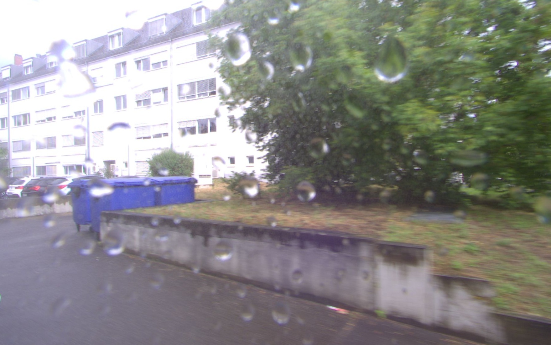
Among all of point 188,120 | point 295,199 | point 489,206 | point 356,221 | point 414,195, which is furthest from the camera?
point 188,120

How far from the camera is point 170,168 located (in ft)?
65.6

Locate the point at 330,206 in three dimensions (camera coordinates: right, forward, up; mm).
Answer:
(1133, 6363, -667)

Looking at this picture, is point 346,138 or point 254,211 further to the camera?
point 254,211

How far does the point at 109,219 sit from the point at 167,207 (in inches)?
45.4

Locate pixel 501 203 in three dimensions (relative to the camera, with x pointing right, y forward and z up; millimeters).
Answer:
(4629, 6352, -616)

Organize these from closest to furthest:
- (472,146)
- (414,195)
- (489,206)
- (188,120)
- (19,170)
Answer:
(472,146) → (489,206) → (414,195) → (188,120) → (19,170)

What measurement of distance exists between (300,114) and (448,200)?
3.61 meters

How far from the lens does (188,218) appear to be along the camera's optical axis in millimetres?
4957

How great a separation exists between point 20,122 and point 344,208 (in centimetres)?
4678

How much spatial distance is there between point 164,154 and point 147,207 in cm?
1457

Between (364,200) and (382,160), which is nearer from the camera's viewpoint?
(382,160)

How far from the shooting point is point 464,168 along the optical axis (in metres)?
6.46

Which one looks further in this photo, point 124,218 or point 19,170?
point 19,170

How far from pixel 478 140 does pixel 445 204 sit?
2.42 m

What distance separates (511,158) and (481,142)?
3389 millimetres

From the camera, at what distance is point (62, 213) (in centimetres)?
1152

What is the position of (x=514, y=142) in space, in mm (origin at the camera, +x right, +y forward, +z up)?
(3333, 4322, 402)

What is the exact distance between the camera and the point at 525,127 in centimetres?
450

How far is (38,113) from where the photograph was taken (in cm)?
3607

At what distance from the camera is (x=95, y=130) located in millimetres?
31244

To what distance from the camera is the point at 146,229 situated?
5310 mm

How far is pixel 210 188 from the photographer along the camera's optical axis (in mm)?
16188
